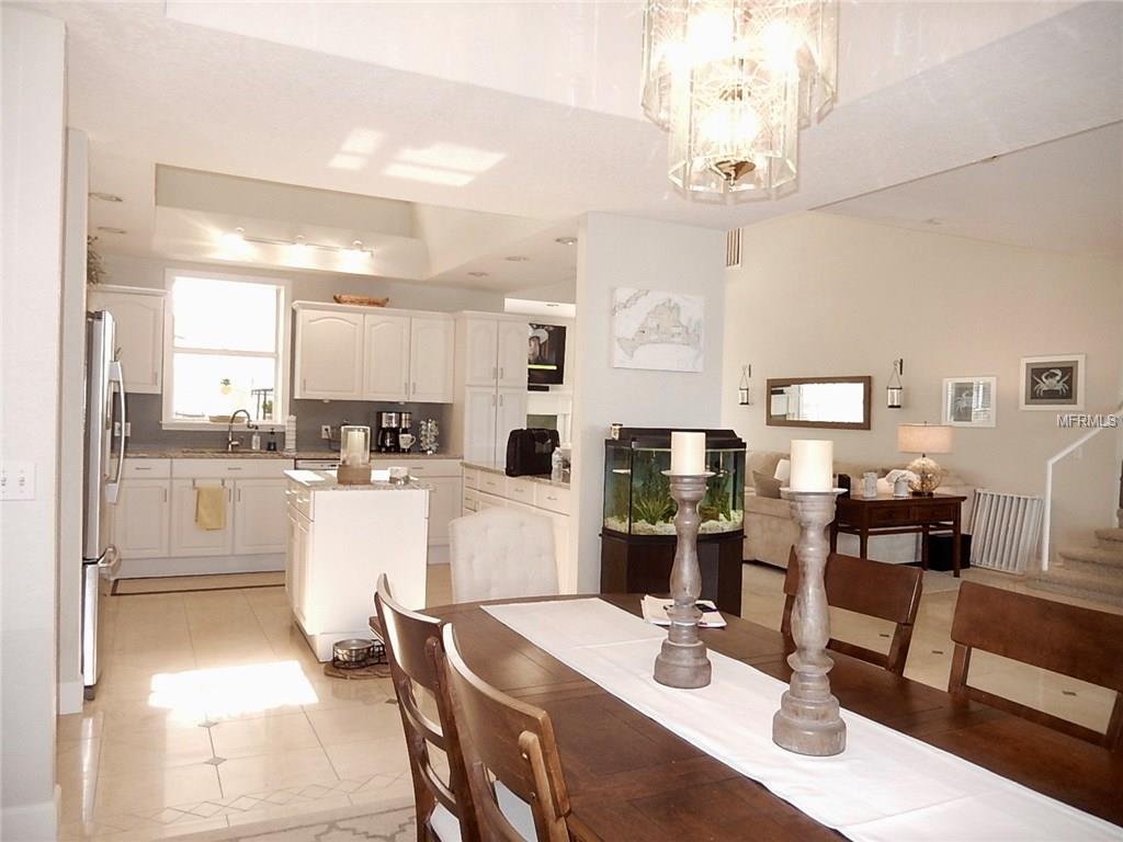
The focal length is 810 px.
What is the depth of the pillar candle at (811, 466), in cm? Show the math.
Edges: (810, 439), (810, 493)
Physical size ≈ 9.7 cm
Size in the image = 493 - 439 = 54 px
Depth = focal length × physical size / size in the image = 810 × 9.7 / 54 = 145.5 cm
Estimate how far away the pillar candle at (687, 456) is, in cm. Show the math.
Edges: (687, 431), (687, 476)
Physical size ≈ 10.0 cm
Size in the image = 476 - 431 = 45 px
Depth = focal length × physical size / size in the image = 810 × 10.0 / 45 = 180.0 cm
